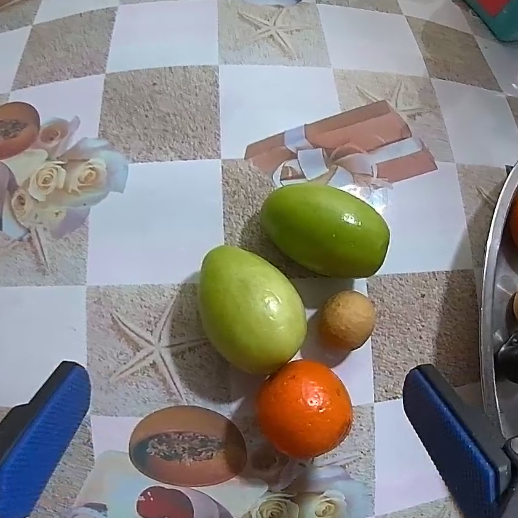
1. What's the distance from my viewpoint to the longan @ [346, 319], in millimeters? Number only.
147
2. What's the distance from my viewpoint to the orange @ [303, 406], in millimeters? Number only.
128
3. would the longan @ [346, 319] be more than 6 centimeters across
No.
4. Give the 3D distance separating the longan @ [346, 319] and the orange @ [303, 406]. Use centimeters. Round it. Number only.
4
